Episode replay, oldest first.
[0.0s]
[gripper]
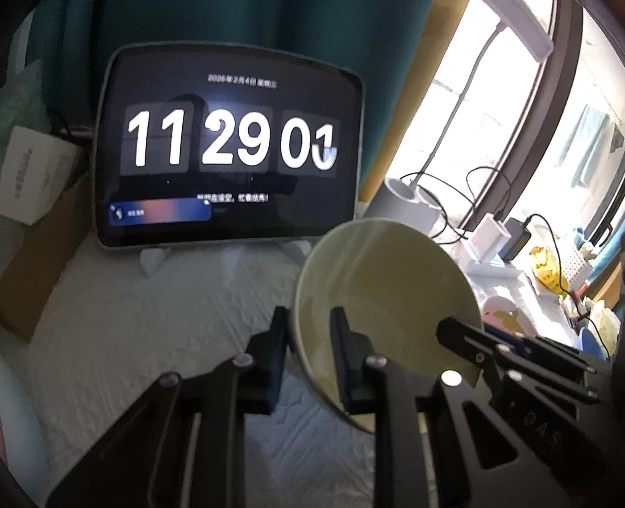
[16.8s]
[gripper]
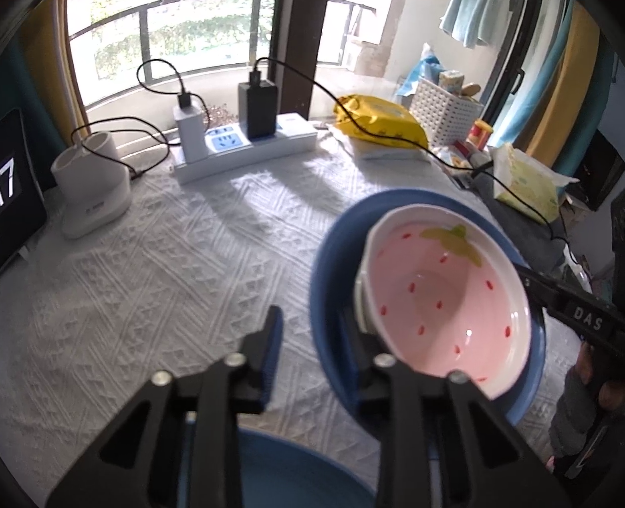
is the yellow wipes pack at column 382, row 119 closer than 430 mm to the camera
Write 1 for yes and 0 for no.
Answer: 1
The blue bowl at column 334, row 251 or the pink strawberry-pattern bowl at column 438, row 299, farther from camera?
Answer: The pink strawberry-pattern bowl lies farther out.
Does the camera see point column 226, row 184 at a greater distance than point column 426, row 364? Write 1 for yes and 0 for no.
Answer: 1
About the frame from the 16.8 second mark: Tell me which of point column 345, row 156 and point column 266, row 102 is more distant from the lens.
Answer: I think point column 345, row 156.
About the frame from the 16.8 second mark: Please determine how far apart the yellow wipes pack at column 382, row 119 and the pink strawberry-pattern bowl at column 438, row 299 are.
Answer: Roughly 231 mm in a straight line.
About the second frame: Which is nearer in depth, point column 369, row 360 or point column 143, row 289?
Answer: The closer one is point column 369, row 360.
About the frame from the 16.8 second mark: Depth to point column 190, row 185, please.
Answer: It's about 241 mm away.
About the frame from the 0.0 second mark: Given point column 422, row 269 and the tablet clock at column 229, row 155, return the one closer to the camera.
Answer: Point column 422, row 269, I think.
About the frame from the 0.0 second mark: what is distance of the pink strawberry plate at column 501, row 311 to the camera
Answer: Its depth is about 195 mm.
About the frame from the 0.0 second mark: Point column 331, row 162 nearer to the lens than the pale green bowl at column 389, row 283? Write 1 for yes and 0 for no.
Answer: 0
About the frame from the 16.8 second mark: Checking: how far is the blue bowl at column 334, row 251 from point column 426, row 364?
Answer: That's roughly 99 mm.
